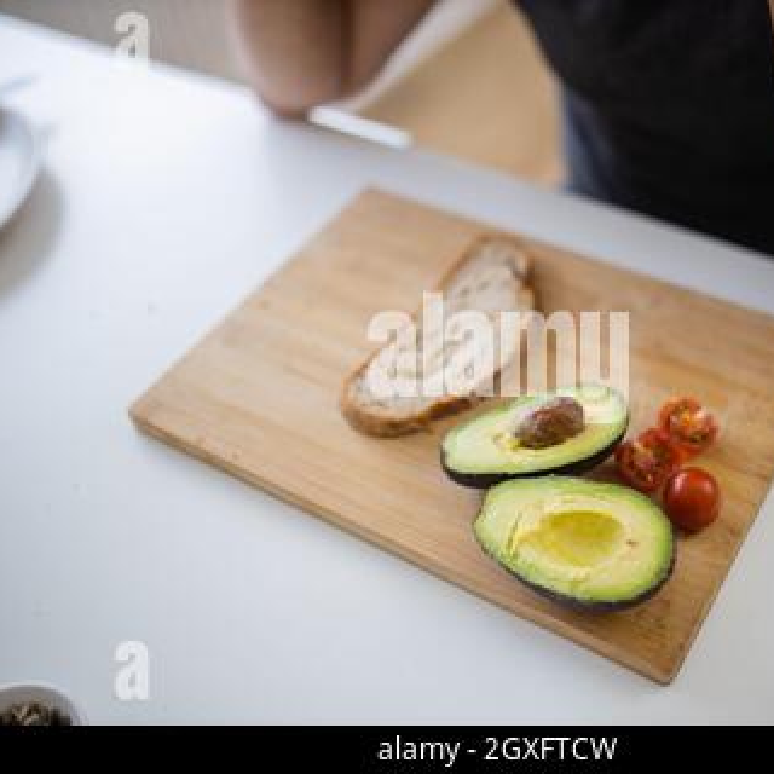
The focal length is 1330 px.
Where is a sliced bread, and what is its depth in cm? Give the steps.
Position in the image: (407, 351)
Endpoints: (366, 431), (528, 255)
Span in the image = √((528 - 366)² + (431 - 255)²) = 239 px
Actual span ≈ 12.7 cm
Distance from the camera = focal length × actual span / span in the image = 1330 × 12.7 / 239 = 70.7 cm
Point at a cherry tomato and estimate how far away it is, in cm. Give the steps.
Position in the image: (692, 499)
Endpoints: (692, 468), (692, 530)
Span in the image = 530 - 468 = 62 px
Actual span ≈ 2.9 cm
Distance from the camera = focal length × actual span / span in the image = 1330 × 2.9 / 62 = 62.2 cm
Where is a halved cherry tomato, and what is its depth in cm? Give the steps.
Position in the image: (649, 460)
Endpoints: (620, 475), (676, 446)
Span in the image = √((676 - 620)² + (475 - 446)²) = 63 px
Actual span ≈ 3.0 cm
Distance from the camera = focal length × actual span / span in the image = 1330 × 3.0 / 63 = 63.3 cm
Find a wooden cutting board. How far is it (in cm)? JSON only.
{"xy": [402, 477], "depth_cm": 64.5}
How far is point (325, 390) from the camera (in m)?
0.688
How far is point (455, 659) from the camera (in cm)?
59.1
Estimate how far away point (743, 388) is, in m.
0.681
